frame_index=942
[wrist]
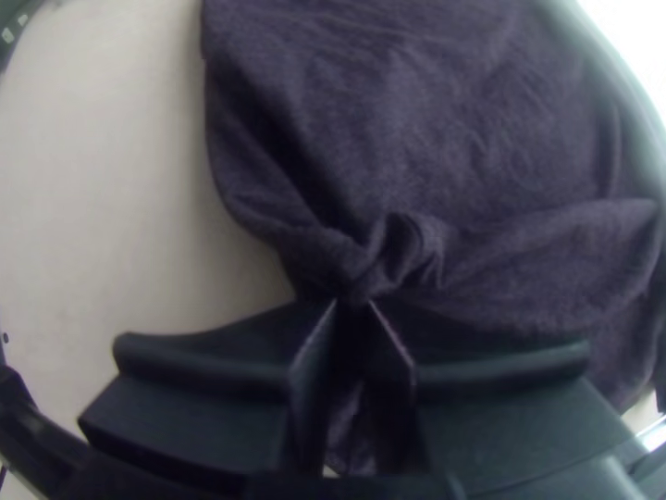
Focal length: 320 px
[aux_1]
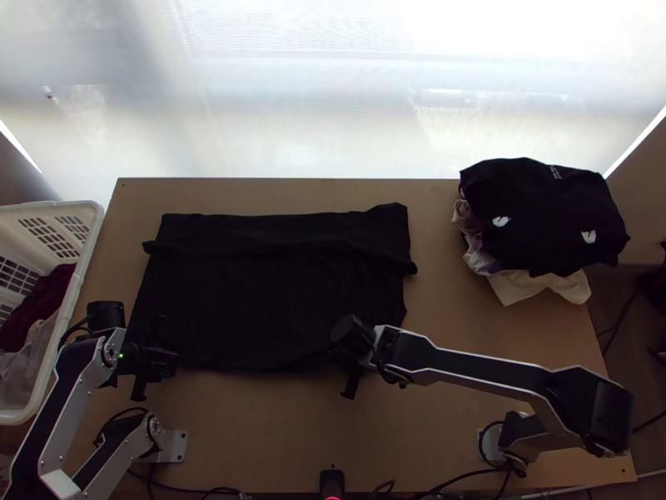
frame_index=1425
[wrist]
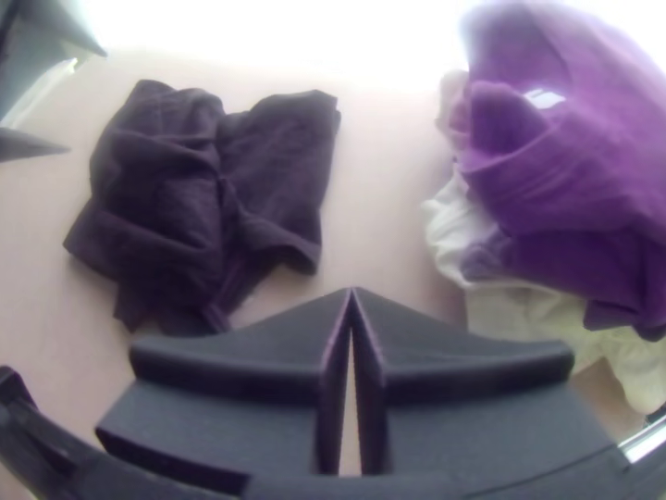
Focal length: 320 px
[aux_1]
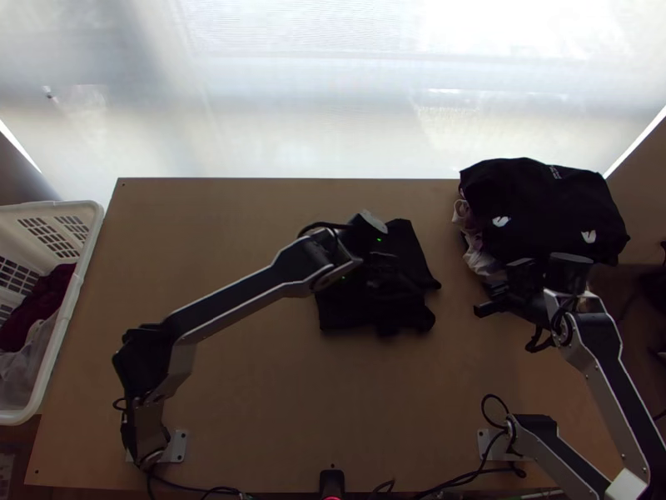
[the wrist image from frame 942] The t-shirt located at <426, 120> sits 14.4 centimeters from the camera.
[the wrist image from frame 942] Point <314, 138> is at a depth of 13.2 centimeters.
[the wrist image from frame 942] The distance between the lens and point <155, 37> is 14.8 centimeters.
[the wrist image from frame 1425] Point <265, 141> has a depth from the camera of 30.3 centimeters.
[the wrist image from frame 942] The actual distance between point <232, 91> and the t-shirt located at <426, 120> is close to 9.8 centimeters.
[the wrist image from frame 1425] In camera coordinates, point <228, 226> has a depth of 25.7 centimeters.
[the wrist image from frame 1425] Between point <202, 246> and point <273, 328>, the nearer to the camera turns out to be point <273, 328>.
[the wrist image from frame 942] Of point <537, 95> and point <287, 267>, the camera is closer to point <287, 267>.
